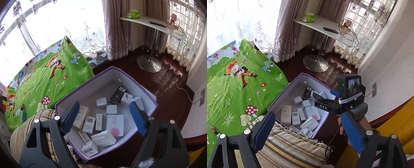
Query: Tell me how far into the scene the striped cushion at pixel [287, 148] sits, measured from the camera.
Result: 23.9 cm
Query: Is the distance from the camera to pixel [347, 41] smaller than the distance from the camera to pixel [259, 67]?
Result: no
Query: Pixel [353, 57] vs pixel [257, 39], which is nearer the lens?
Result: pixel [257, 39]
